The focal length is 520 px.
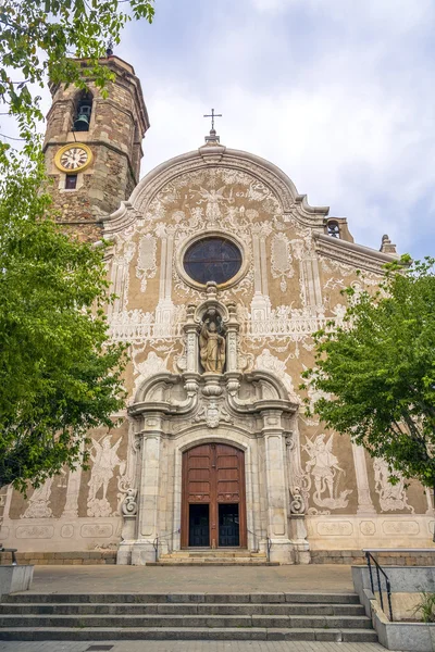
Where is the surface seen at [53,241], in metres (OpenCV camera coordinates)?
(-2.35, -1.21, 7.52)

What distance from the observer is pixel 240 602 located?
764 cm

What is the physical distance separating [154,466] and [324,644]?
7750 millimetres

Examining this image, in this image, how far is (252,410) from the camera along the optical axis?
14.2 m

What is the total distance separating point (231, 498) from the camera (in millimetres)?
13828

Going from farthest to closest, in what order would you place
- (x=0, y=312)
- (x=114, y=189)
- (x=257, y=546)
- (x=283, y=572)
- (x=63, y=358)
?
(x=114, y=189), (x=257, y=546), (x=283, y=572), (x=63, y=358), (x=0, y=312)

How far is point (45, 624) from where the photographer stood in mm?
7344

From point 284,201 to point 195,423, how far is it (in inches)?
310

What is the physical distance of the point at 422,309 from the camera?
9.51 metres

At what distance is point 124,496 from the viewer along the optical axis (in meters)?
13.8

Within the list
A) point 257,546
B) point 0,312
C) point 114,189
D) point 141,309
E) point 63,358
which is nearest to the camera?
point 0,312

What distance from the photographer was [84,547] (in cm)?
1342

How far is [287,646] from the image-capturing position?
6496mm

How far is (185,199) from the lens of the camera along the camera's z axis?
17797 mm

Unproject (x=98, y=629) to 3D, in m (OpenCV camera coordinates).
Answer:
(-1.60, 4.08, 7.02)

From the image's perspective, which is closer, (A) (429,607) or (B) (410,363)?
(A) (429,607)

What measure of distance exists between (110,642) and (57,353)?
3.78 metres

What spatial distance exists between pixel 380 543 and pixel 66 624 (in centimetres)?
830

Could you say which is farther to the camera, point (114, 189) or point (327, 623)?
point (114, 189)

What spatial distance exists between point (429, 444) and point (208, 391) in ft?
19.9

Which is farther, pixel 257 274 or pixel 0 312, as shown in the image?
pixel 257 274

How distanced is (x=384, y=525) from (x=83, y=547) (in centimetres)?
764

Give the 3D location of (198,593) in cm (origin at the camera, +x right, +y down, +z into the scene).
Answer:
(-28, 395, 772)
